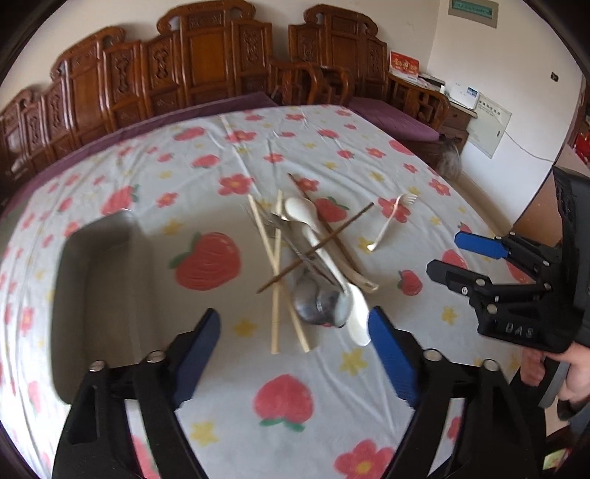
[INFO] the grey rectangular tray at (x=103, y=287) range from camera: 19.8 centimetres
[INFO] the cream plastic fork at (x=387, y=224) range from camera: 28.6 centimetres
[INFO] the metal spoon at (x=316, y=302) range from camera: 20.8 centimetres
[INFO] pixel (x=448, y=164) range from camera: 131.4 centimetres
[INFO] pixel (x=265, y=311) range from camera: 20.7 centimetres
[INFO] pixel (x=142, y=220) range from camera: 26.6 centimetres
